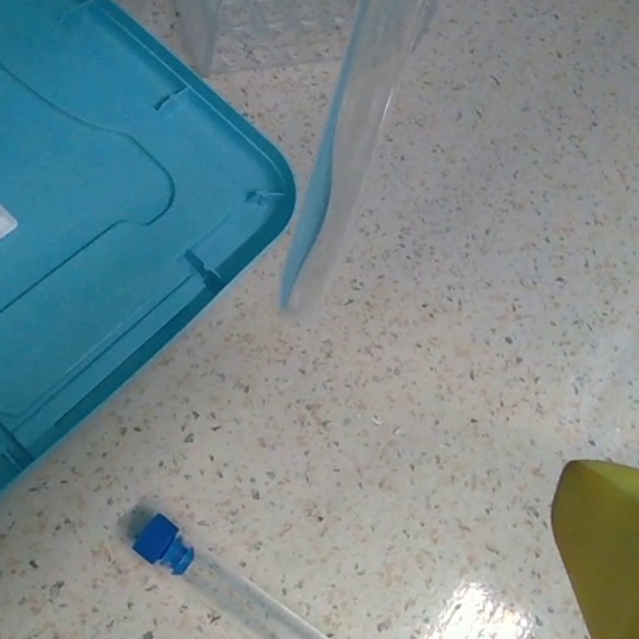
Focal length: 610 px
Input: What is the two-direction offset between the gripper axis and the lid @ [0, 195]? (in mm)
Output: left: 112 millimeters, down: 20 millimeters
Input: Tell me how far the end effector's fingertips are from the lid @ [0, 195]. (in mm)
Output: 217 millimeters
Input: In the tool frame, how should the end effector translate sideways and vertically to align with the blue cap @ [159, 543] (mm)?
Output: left: 32 millimeters, down: 113 millimeters
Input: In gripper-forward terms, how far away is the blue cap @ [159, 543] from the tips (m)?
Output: 0.080 meters
